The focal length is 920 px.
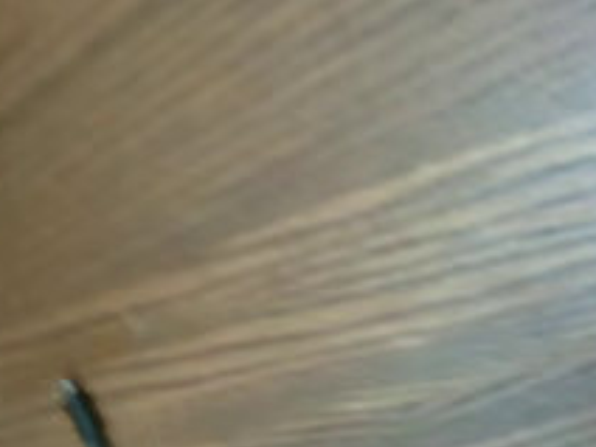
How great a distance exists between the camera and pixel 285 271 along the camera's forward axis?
335mm

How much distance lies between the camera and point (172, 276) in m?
0.353

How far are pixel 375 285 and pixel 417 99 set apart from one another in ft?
0.207

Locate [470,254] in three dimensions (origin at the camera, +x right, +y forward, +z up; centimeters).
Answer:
(5.3, 31.2, -1.0)

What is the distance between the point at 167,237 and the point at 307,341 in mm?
69

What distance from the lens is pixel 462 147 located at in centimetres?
31.4

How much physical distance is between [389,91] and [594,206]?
7.3cm

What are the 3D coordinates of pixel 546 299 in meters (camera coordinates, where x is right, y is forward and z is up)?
(0.073, 0.303, -0.024)

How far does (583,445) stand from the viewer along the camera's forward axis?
0.298 metres

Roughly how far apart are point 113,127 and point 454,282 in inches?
5.74

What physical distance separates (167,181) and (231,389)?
0.083m

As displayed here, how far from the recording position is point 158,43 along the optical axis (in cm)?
35.9

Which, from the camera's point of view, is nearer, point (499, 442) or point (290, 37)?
point (499, 442)

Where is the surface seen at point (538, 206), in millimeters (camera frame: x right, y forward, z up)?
(71, 305, 5)

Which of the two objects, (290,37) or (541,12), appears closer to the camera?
(541,12)

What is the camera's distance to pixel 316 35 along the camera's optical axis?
0.334 m

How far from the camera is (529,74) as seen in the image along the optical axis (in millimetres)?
307

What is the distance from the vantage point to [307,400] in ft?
1.085

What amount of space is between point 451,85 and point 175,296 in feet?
0.410

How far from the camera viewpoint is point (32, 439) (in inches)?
14.87
